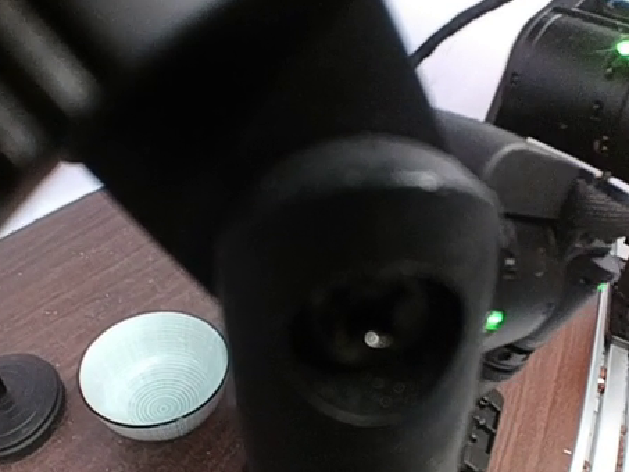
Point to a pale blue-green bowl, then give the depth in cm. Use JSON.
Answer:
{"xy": [156, 375], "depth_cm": 34.2}

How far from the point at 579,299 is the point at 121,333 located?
0.32m

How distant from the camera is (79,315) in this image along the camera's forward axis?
0.43 meters

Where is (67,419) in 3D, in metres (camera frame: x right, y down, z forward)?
(-0.203, 0.143, 0.323)

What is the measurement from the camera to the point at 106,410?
291 mm

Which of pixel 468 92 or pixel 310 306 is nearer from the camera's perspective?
pixel 310 306

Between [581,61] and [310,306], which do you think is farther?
[581,61]

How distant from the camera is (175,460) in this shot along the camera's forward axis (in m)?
0.30

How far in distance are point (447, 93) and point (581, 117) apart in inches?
25.32

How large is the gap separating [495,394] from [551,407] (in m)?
0.18

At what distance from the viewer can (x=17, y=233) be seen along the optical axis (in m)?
0.56

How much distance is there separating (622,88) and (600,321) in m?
0.42

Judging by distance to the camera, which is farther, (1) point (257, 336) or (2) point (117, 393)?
(2) point (117, 393)

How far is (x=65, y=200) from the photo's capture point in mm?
653

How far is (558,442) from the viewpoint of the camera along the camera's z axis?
318 millimetres

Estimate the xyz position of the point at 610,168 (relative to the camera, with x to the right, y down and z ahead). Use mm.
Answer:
(102, -26, 140)

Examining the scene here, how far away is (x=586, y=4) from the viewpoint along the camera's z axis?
147 mm

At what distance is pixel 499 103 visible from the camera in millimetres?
172
